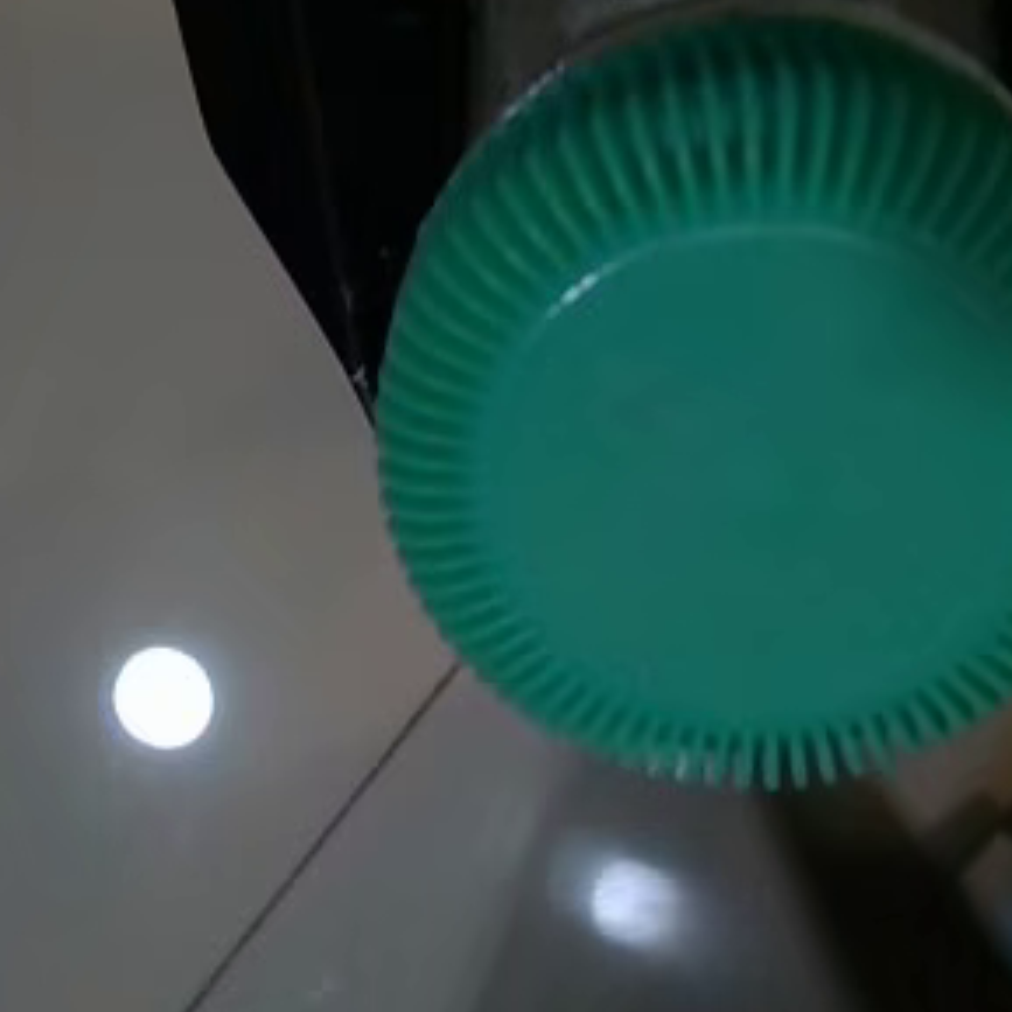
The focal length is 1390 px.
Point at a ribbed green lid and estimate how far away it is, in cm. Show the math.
Position in the image: (768, 414)
Edge pixels: (508, 120), (1006, 695)
Apparent span = √((1006 − 508)² + (695 − 120)²) = 761 px
Physical span ≈ 3.6 cm
Distance = focal length × physical span ÷ apparent span = 1390 × 3.6 ÷ 761 = 6.6 cm
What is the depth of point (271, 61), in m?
0.07
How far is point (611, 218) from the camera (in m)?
0.06
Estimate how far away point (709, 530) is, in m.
0.06
